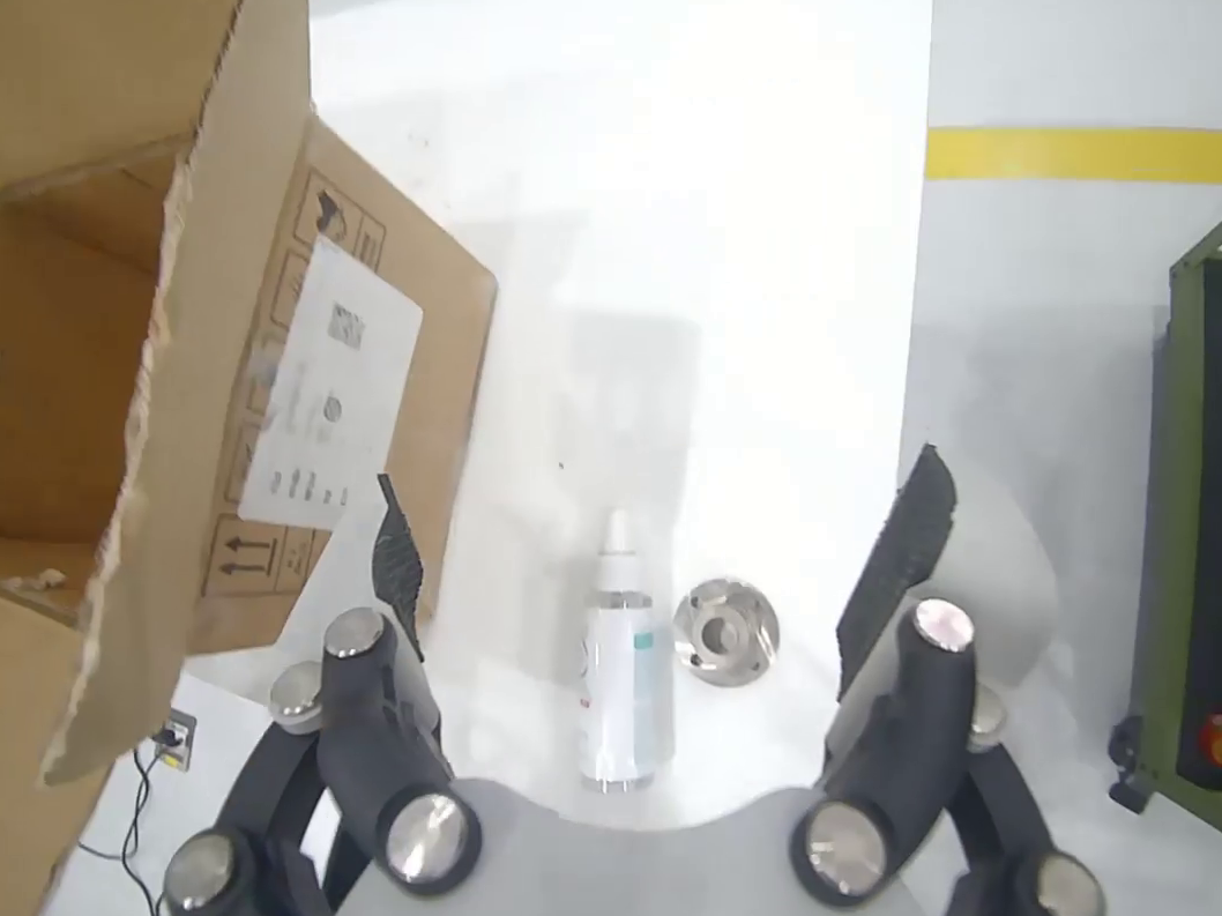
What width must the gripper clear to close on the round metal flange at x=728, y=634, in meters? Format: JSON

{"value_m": 0.050}

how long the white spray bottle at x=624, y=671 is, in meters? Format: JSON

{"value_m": 0.139}

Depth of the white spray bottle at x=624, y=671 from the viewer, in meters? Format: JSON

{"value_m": 0.275}

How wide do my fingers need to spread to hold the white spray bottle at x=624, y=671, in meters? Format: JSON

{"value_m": 0.035}

